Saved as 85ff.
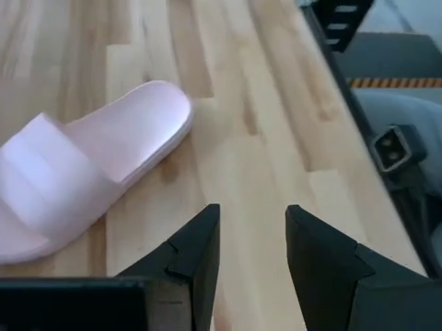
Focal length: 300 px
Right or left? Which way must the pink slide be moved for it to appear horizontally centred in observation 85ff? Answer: Right.
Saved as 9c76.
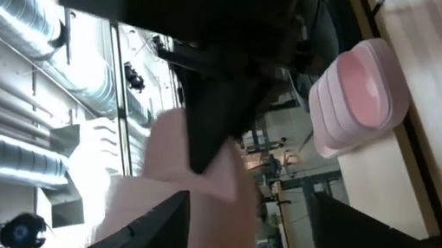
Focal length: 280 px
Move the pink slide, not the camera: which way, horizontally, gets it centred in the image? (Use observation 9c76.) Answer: Left.
